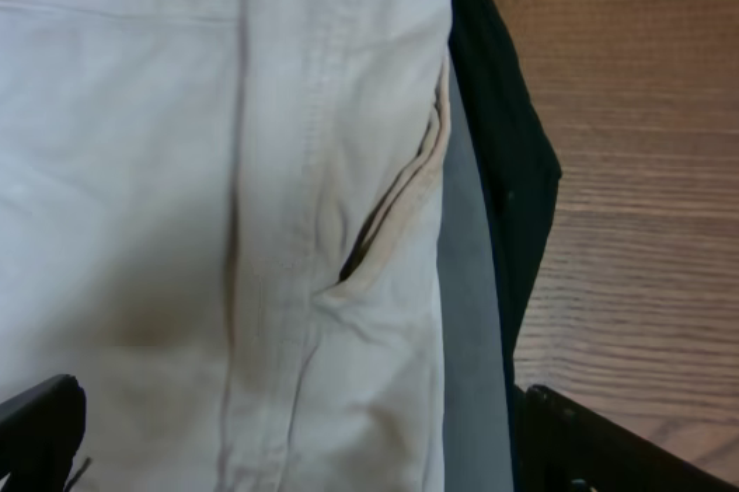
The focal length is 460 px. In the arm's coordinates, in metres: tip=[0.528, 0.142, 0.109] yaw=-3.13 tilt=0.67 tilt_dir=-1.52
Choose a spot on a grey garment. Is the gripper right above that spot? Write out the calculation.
Grey garment: at (477, 436)
Spot straight below the gripper: (306, 380)
Error right in the image ≈ 0.060 m
Error up in the image ≈ -0.020 m
Image right, in the arm's axes = (cos(yaw), sin(yaw)) = (cos(-3.13), sin(-3.13)) = (-1.000, -0.012)
Image up, in the arm's axes = (-sin(yaw), cos(yaw)) = (0.012, -1.000)
Move = error right × image right + error up × image up = 0.060 × (-1.000, -0.012) + (-0.020) × (0.012, -1.000) = (-0.060, 0.019) m
Goal = tip + move = (0.528, 0.142) + (-0.060, 0.019) = (0.468, 0.161) m
Distance to move = √((-0.060)² + 0.019²) = 0.063 m
Lined up (within 0.02 m)? 0.063 ≥ 0.02, so no
